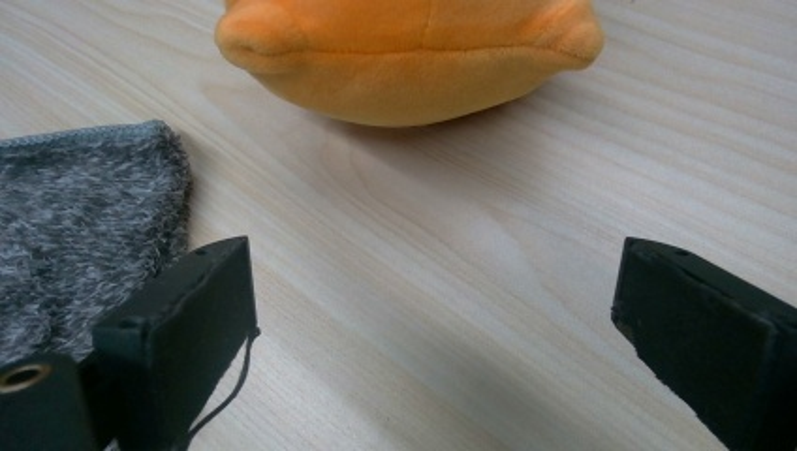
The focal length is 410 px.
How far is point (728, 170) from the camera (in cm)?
15.5
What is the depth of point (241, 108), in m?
0.202
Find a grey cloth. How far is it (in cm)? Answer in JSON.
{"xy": [79, 226], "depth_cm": 17.0}
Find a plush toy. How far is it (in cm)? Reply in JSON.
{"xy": [414, 57], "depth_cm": 11.9}
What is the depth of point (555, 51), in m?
0.120
